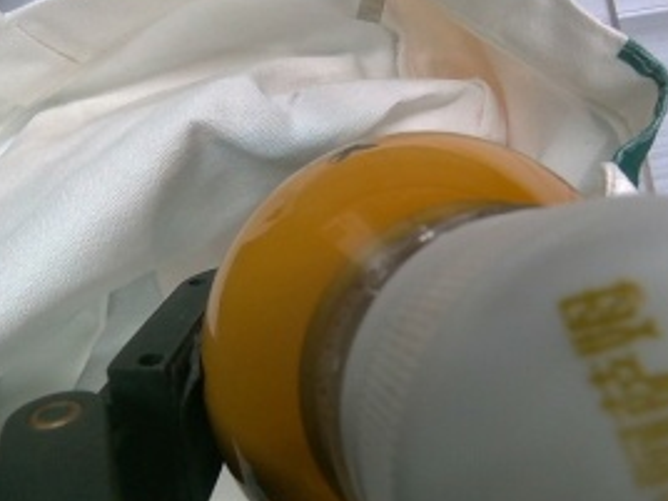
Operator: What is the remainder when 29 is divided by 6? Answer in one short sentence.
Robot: The remainder is 5.
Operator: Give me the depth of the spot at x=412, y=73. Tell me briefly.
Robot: That's 8.1 in.
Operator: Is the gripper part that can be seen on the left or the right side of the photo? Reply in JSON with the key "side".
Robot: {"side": "left"}
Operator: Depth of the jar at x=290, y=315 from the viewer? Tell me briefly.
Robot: I'd estimate 3.2 in.
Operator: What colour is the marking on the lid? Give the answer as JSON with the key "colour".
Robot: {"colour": "gold"}
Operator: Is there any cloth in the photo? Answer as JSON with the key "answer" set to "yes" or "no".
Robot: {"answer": "yes"}
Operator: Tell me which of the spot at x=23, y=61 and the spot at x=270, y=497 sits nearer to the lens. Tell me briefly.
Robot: The spot at x=270, y=497 sits closer.
